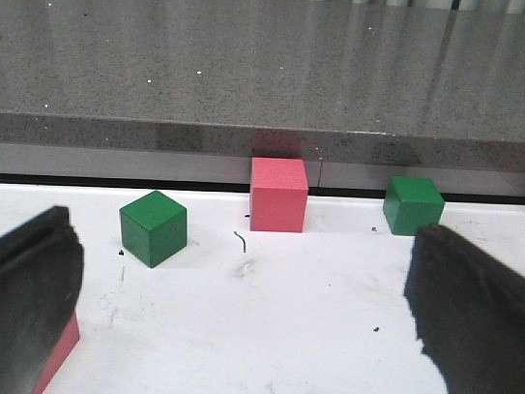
| the big pink block seen at (279, 188) observed depth | 499 mm |
| the green cube seen at (153, 222) observed depth | 454 mm |
| the green cube seen at (153, 222) width | 74 mm |
| estimated width of the big pink block seen at (279, 188) | 60 mm |
| 3D distance between the big pink block seen at (279, 188) and the green cube seen at (153, 222) | 134 mm |
